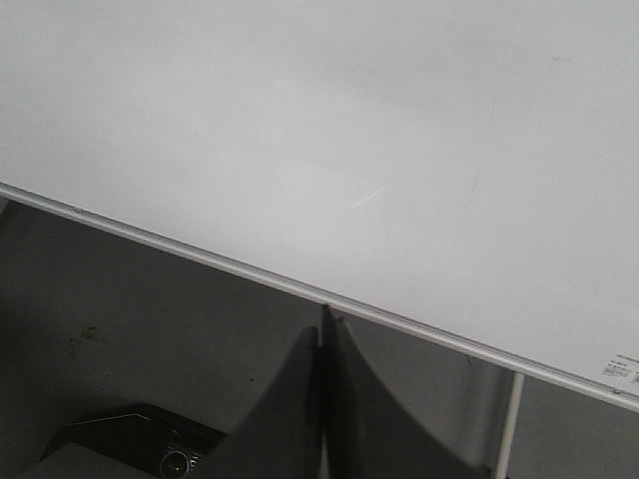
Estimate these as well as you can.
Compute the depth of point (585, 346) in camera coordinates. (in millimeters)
406 mm.

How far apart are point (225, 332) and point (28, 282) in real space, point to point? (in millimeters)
490 mm.

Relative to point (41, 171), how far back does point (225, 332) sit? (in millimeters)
658 mm.

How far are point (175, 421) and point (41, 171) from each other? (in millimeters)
700 mm.

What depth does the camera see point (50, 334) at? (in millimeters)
1136 mm.

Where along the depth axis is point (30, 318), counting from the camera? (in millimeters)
1150 mm.

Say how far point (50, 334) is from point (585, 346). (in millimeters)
1115 mm.

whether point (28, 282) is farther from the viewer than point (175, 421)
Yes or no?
Yes.

